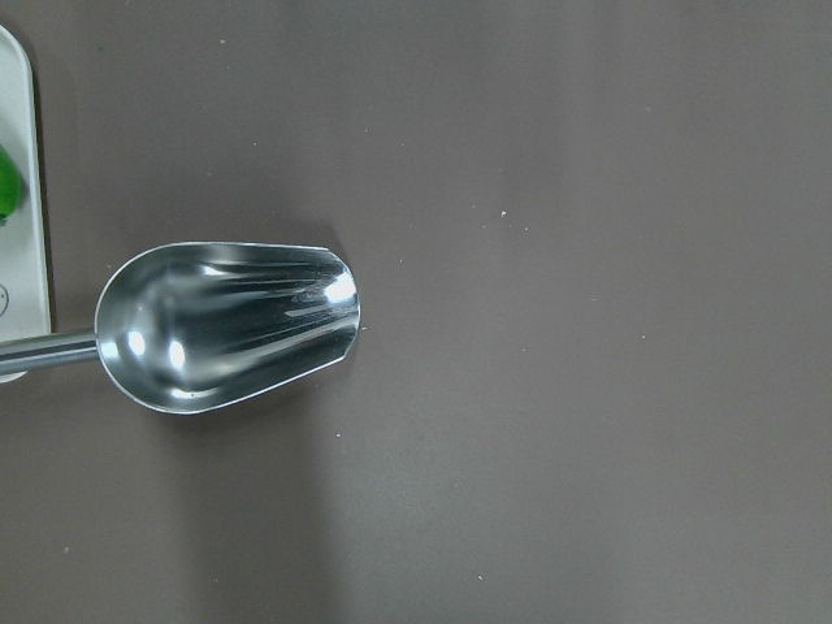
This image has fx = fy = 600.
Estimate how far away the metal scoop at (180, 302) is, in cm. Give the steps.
Real size ≈ 9.7 cm
Edges: (180, 243), (180, 412)
Apparent size = 412 − 243 = 169 px
Distance from the camera = focal length × real size ÷ apparent size = 600 × 9.7 ÷ 169 = 34.4 cm
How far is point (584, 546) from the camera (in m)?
0.395
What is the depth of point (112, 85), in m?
0.365
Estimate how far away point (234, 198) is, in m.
0.372
